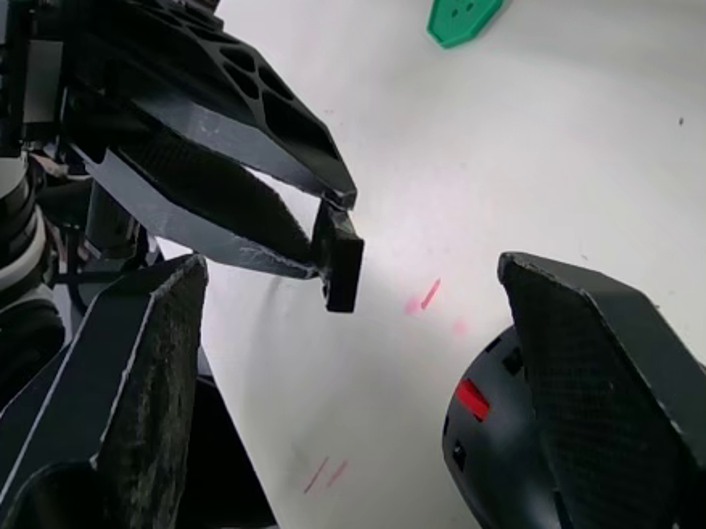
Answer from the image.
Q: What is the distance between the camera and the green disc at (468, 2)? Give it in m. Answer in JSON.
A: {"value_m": 0.296}
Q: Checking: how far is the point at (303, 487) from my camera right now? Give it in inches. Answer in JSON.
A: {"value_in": 11.6}
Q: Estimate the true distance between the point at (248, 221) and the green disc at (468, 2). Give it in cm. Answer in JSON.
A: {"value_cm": 22.3}
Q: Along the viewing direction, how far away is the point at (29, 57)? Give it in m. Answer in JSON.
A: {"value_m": 0.122}
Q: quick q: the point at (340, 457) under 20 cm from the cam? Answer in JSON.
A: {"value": false}
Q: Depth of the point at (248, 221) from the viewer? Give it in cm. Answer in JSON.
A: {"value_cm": 12.0}
